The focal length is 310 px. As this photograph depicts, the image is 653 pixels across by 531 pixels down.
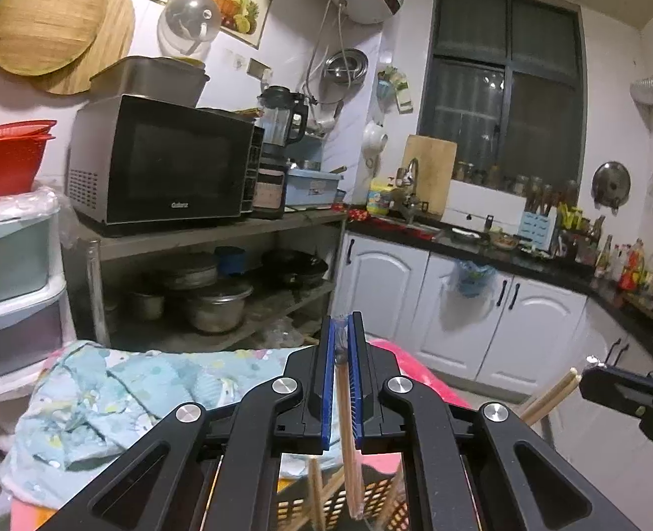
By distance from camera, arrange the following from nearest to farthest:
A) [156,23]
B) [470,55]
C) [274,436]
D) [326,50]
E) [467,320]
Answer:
[274,436] → [156,23] → [467,320] → [326,50] → [470,55]

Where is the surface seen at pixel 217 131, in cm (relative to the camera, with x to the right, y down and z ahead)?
(-26.2, -31.6, 65.2)

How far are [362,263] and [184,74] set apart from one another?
1164mm

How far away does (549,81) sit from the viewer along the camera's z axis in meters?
1.372

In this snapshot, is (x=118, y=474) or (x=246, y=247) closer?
(x=118, y=474)

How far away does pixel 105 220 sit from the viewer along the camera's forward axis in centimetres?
48.2

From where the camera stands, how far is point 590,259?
1284mm

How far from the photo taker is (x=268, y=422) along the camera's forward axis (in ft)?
0.215

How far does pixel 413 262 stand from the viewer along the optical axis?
4.543 ft

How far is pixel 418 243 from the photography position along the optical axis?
135.7 centimetres

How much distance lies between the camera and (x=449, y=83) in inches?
68.83

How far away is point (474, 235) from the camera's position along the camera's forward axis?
5.398 ft

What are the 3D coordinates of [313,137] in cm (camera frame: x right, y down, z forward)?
(-6.3, -59.7, 135.3)

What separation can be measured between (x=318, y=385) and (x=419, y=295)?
1.400 metres

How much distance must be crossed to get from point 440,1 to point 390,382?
264.7cm

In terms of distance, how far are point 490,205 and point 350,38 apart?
1.349m

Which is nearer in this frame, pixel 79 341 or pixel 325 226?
pixel 79 341

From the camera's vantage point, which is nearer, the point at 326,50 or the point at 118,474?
the point at 118,474

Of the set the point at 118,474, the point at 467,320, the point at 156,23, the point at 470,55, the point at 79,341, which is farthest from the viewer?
the point at 470,55

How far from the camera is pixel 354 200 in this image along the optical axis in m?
1.789

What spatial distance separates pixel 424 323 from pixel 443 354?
0.649ft

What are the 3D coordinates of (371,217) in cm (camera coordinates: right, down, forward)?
(21.8, -22.9, 146.1)

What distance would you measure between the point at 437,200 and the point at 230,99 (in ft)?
4.292
